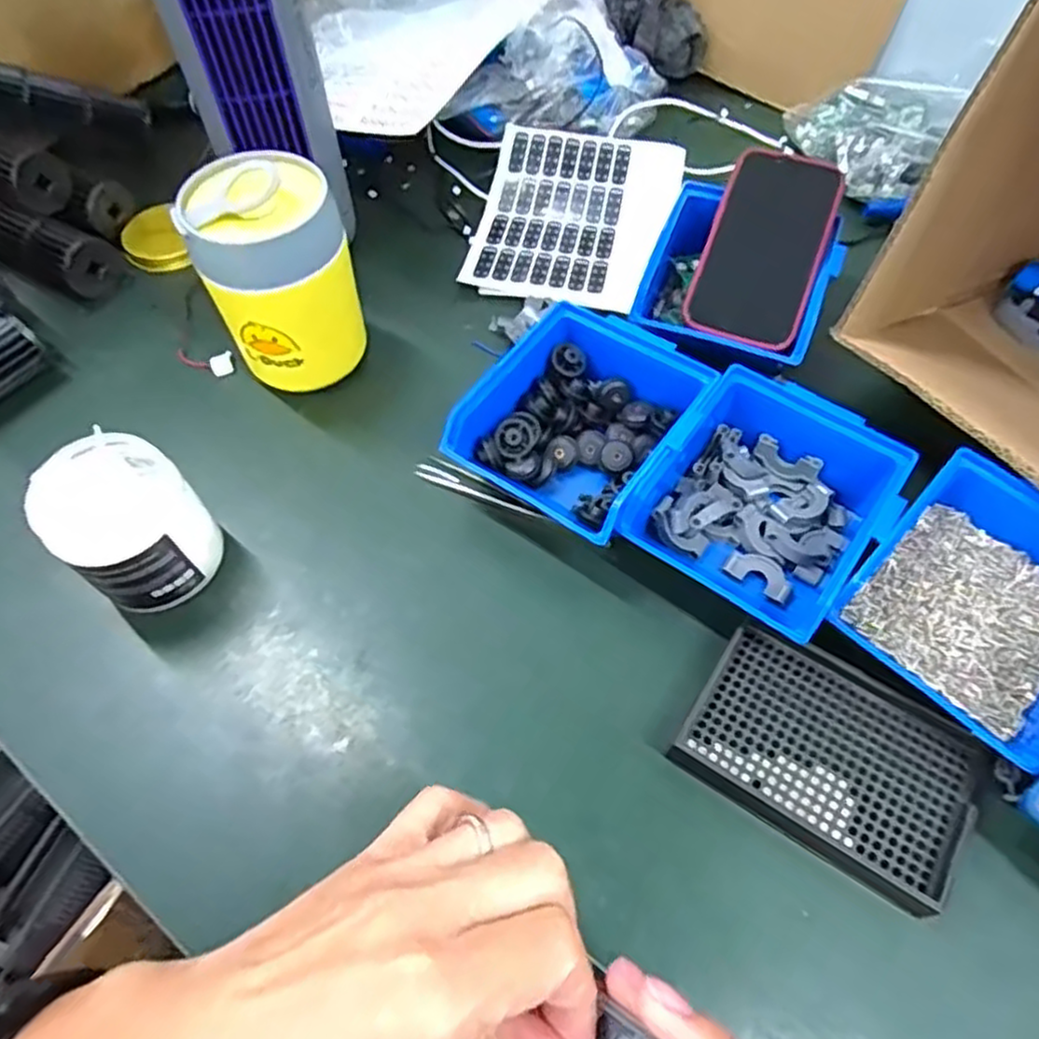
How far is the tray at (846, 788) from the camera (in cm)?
36.0
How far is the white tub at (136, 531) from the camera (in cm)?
40.3
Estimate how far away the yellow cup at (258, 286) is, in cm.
46.7
